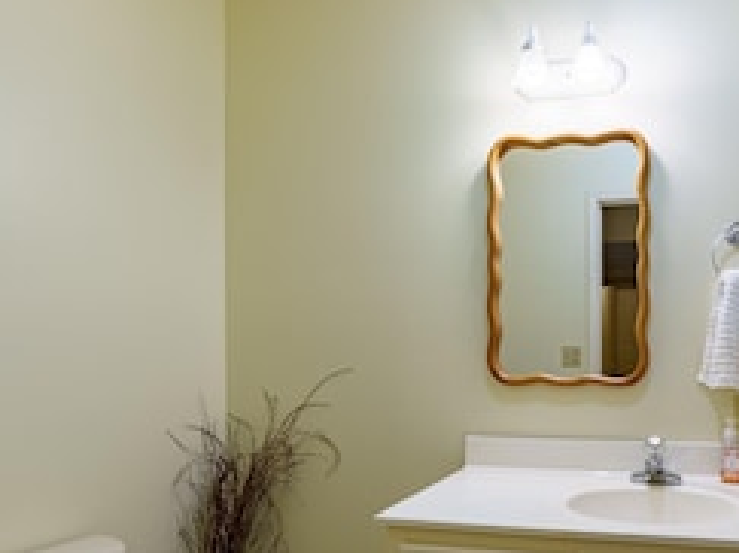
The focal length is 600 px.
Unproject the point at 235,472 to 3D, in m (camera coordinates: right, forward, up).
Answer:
(-0.35, 2.05, -0.63)

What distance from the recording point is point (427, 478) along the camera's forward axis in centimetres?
179

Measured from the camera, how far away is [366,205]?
1988mm

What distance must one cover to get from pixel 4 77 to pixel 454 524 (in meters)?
1.41

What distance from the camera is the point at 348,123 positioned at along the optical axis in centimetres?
204

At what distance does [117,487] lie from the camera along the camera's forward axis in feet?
6.11

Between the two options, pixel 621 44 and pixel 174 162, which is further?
pixel 174 162

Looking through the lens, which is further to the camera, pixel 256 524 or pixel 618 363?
pixel 256 524

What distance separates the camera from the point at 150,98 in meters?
2.08

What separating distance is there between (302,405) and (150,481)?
44cm

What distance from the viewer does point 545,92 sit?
1.70 m

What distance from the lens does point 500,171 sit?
1.77m

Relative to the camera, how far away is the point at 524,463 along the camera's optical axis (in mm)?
1617

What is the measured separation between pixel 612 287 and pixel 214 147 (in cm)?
133

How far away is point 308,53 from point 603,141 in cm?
98

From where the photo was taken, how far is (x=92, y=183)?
192cm

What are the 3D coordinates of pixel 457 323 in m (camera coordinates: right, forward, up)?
(0.30, 1.80, -0.15)

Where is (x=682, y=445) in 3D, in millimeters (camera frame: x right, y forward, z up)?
(846, 1394, -456)

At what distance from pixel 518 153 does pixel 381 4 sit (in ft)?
2.10

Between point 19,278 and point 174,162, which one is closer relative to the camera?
point 19,278

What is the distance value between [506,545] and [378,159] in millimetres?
1239
